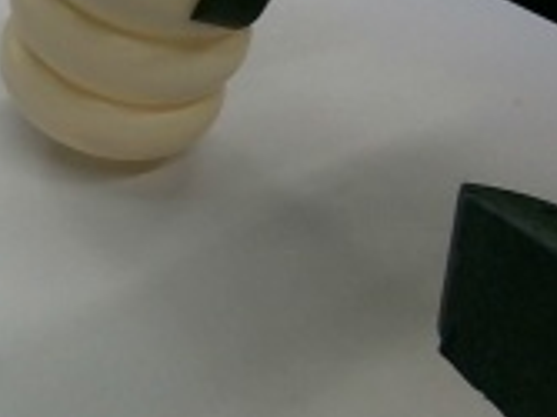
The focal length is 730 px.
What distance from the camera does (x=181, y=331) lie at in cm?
26.5

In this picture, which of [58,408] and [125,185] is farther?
[125,185]

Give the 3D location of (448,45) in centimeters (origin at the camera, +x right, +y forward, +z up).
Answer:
(11.3, 53.4, 11.4)

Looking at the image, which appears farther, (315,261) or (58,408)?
(315,261)

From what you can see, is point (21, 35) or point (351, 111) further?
point (351, 111)

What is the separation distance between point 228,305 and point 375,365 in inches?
2.24

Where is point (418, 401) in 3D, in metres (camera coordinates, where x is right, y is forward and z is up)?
(0.047, 0.275, -0.068)

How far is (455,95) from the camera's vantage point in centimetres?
47.5

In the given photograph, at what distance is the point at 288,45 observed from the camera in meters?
0.470

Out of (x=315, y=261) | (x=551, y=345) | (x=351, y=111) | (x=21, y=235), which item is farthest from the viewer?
(x=351, y=111)

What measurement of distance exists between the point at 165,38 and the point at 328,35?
0.823 feet

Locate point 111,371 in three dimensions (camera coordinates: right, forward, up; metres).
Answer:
(-0.056, 0.242, -0.056)

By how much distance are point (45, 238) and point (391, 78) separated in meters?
0.266

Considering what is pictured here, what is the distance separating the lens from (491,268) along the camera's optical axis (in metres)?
0.096

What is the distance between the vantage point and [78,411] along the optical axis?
8.91 inches

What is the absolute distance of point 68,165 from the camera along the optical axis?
1.042 ft

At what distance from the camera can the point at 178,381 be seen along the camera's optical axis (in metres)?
0.248

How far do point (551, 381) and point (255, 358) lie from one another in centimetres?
18.4

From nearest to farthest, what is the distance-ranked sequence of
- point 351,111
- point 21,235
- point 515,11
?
point 21,235, point 351,111, point 515,11

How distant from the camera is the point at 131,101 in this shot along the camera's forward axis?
0.282 metres

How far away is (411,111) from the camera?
0.443 meters

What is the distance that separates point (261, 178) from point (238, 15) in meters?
0.114
